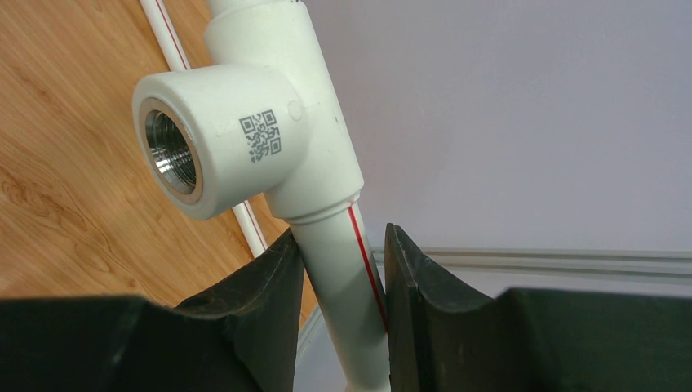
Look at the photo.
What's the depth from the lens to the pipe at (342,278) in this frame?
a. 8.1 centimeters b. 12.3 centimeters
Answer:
b
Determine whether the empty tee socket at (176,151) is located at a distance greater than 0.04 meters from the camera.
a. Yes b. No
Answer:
a
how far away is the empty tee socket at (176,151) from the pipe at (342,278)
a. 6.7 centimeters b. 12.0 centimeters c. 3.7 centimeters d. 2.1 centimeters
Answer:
a
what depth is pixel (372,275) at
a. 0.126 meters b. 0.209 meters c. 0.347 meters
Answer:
a
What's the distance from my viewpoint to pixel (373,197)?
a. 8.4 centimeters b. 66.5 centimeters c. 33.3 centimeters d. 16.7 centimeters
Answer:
b
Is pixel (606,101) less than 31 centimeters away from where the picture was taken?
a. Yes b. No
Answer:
b
